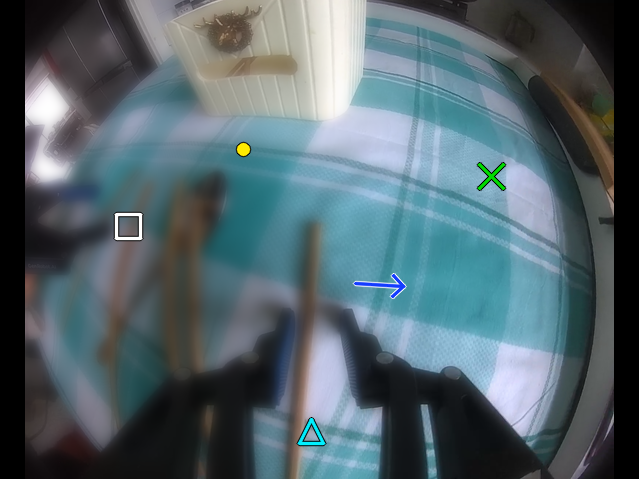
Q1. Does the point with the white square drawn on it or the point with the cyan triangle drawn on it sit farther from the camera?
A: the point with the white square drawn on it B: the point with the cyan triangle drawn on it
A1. A

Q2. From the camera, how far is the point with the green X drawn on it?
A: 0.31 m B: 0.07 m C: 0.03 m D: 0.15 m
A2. D

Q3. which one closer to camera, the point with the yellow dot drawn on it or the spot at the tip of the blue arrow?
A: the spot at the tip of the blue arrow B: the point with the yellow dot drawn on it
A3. A

